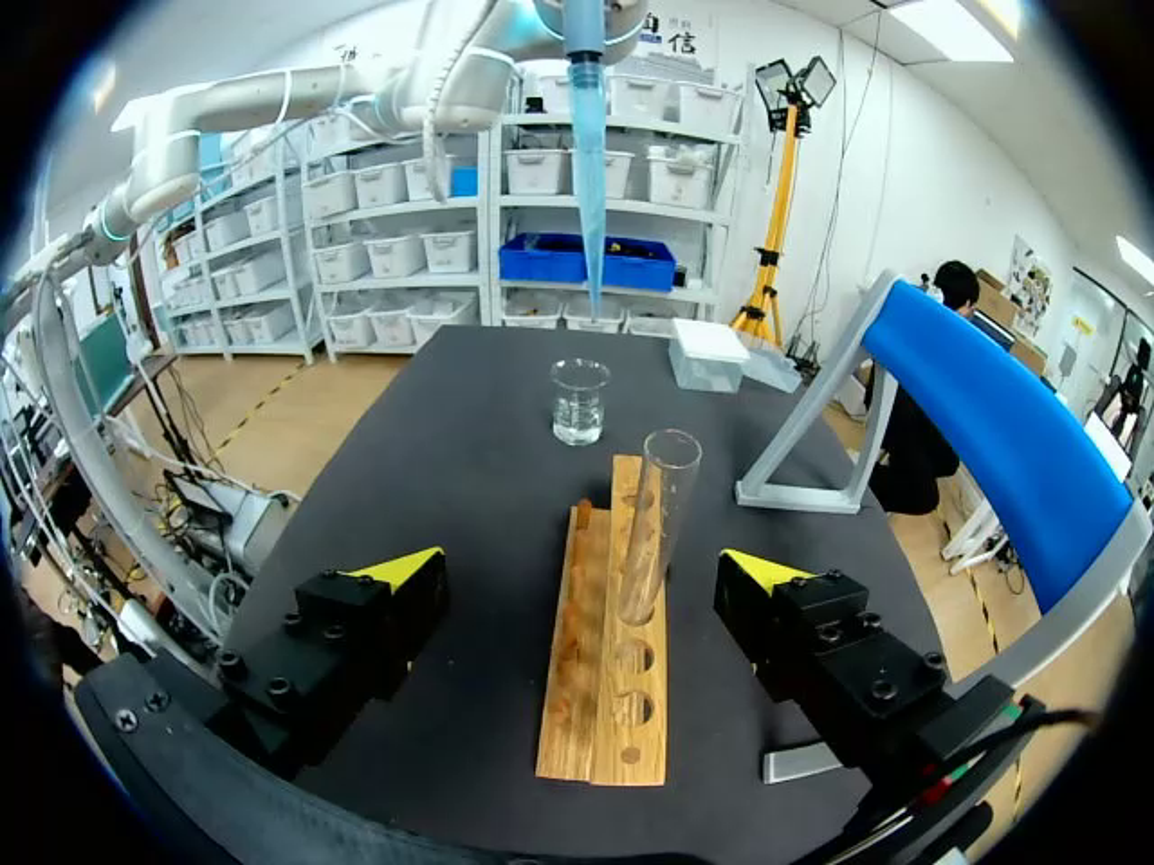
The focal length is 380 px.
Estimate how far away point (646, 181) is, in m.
1.646
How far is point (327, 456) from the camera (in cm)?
143.8
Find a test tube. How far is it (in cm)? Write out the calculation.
Location: (655, 530)
Endpoints: (632, 524), (679, 531)
Apparent size = √((679 - 632)² + (531 - 524)²) = 48 px
Real size ≈ 1.9 cm
Depth = focal length · real size / apparent size = 380 · 1.9 / 48 = 15.0 cm
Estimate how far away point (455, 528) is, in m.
0.337
